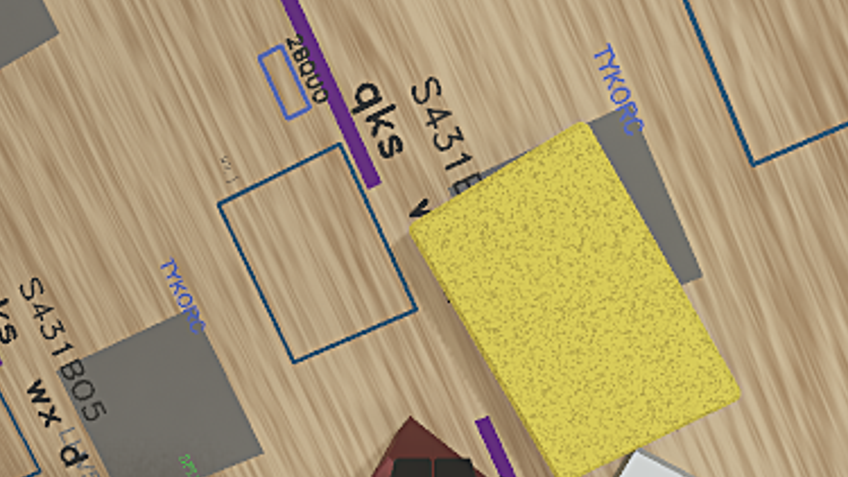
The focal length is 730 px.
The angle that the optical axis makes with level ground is 79 degrees.
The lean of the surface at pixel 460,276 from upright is 90 degrees.
